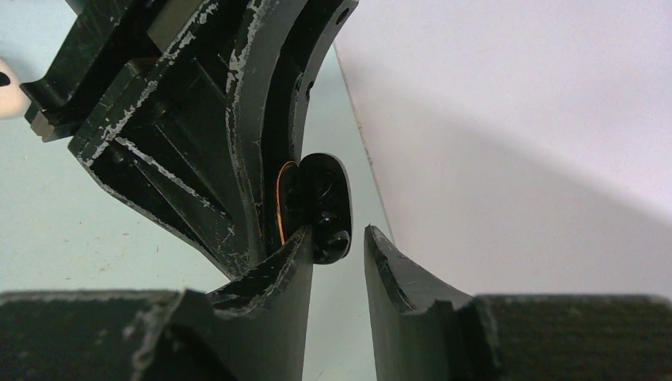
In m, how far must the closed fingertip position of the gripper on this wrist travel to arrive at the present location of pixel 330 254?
0.013

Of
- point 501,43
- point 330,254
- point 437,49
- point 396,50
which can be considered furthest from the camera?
point 396,50

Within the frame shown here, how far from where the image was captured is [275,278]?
0.284 ft

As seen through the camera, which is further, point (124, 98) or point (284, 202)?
point (284, 202)

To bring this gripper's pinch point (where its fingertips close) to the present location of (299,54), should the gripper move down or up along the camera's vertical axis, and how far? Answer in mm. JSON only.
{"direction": "up", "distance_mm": 69}

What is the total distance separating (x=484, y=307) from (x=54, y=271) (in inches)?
15.77

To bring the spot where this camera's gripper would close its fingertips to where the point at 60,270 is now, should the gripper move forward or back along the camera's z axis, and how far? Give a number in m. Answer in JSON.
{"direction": "forward", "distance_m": 0.168}

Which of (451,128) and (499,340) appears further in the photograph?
(451,128)

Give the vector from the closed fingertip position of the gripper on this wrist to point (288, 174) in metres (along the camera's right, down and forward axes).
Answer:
(-0.020, -0.024, -0.010)

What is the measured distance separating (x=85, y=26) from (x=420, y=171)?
2.147 feet

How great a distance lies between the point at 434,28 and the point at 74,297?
0.664 metres

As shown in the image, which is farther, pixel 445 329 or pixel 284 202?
pixel 284 202

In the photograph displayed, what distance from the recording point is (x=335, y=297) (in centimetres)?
60.5

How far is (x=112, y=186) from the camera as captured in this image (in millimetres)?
120

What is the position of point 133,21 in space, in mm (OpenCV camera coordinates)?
(-57, -47, 93)

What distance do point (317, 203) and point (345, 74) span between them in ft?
2.038

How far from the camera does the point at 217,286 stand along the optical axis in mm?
436

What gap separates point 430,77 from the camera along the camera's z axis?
628 millimetres

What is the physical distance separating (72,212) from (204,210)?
290 mm

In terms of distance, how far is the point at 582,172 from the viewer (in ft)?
1.805

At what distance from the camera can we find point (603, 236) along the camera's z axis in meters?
0.565

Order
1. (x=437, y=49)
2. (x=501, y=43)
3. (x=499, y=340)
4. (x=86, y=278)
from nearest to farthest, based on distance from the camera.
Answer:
(x=499, y=340) < (x=86, y=278) < (x=501, y=43) < (x=437, y=49)

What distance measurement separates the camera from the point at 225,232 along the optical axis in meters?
0.131

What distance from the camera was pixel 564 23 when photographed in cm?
49.8

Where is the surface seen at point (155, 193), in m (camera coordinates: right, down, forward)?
(-0.070, 0.000, 0.129)

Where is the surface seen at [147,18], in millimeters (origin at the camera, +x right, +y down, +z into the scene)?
(-53, -48, 94)

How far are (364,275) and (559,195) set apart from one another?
0.378 m
